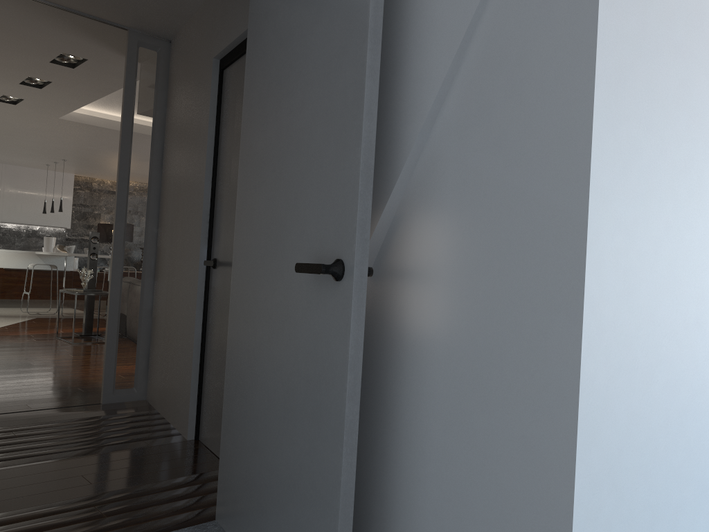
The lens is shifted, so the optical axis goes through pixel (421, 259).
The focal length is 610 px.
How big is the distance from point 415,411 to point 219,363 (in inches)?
72.0

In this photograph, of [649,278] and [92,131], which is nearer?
[649,278]

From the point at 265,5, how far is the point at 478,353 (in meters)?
1.54

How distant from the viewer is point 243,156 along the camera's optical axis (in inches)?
90.0

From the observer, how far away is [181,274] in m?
3.62

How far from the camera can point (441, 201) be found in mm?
1560

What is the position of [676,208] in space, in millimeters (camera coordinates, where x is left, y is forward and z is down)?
(-568, 1354, -114)

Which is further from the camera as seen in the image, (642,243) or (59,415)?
(59,415)

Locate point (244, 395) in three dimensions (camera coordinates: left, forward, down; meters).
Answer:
(0.62, 2.12, 0.47)

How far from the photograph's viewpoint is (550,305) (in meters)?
1.24

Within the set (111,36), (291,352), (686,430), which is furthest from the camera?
(111,36)

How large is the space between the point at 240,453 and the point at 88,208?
1162 centimetres

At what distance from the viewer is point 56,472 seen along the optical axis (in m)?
2.69

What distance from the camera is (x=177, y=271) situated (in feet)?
12.2

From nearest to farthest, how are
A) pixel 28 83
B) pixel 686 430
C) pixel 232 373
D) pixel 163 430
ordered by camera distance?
1. pixel 686 430
2. pixel 232 373
3. pixel 163 430
4. pixel 28 83

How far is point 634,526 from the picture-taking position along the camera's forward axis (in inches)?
50.2

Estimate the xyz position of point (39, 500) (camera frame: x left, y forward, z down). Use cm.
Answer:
(149, 238, 94)

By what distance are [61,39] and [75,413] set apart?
2.64 meters

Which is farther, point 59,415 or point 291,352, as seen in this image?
point 59,415

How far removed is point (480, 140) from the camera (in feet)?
4.75

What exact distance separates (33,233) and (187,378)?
9.93 metres

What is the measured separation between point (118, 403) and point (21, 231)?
29.5 ft

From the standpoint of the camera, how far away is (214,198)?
11.0 feet
